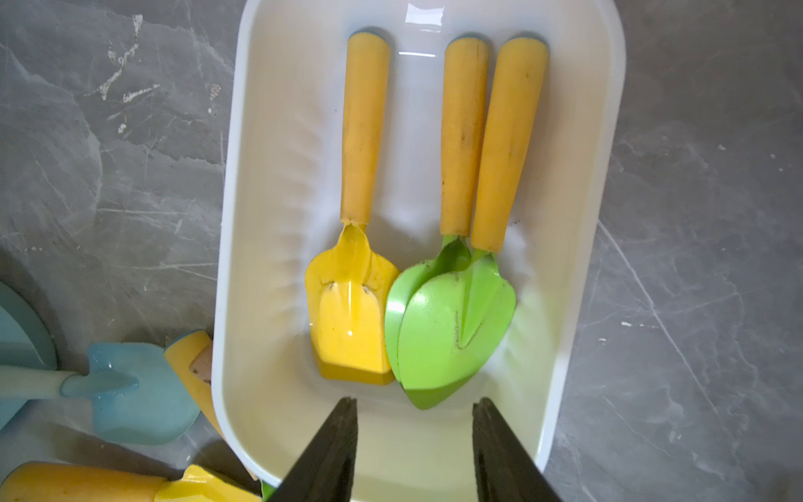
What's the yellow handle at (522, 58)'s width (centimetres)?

Close to 2.2 cm.

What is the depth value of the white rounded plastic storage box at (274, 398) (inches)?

Maybe 6.6 in.

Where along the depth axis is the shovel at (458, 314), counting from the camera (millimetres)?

That's 158 mm.

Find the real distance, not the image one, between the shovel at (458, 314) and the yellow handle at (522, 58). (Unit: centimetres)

About 12.7 cm.

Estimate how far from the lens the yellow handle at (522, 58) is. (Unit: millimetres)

The camera is 140 mm from the yellow handle at (522, 58).

